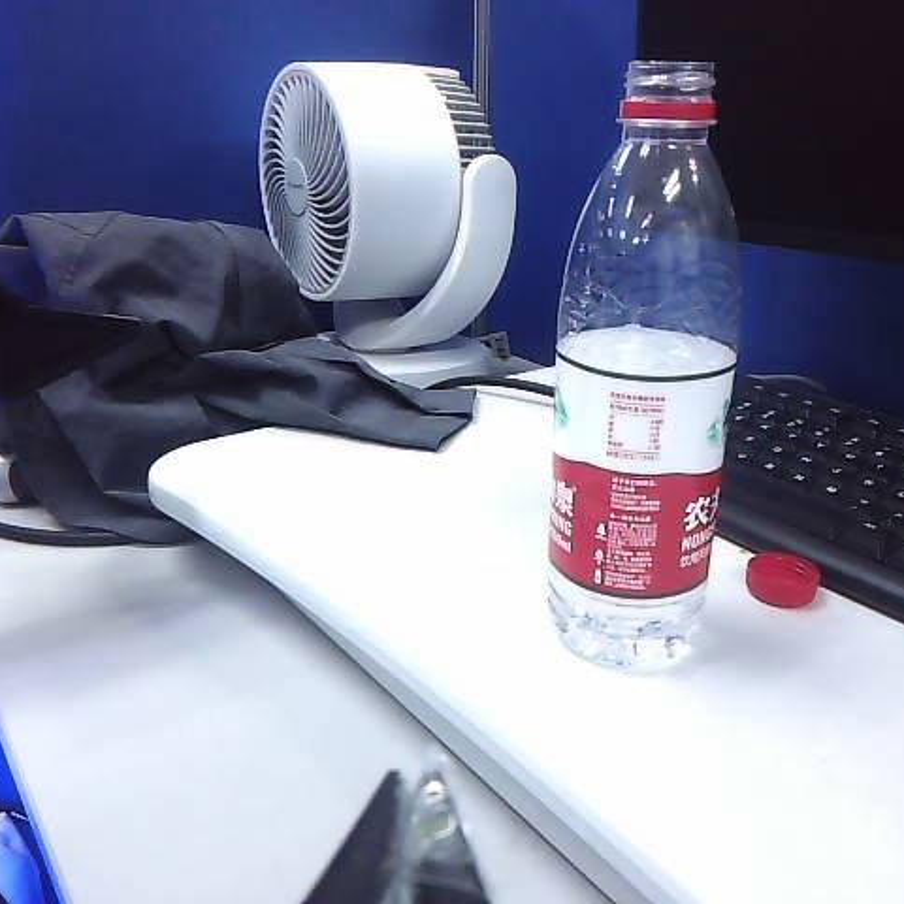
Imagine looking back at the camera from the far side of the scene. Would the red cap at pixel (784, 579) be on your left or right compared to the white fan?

left

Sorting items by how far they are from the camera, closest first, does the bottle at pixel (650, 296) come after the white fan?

no

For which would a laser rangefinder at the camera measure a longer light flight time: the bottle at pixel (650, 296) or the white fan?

the white fan

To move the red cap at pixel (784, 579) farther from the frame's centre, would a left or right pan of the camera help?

left

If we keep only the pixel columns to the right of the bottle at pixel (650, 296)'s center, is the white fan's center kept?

no

